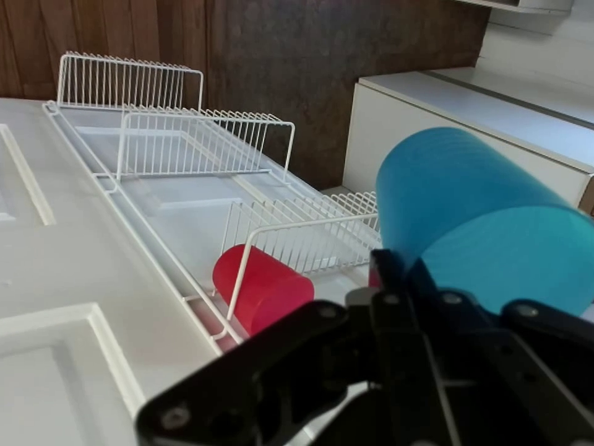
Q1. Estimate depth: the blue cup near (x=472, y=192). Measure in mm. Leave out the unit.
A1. 148

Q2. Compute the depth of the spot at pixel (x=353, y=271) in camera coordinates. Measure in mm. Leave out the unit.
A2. 611

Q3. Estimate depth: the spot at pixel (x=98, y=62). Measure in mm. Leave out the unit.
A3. 956

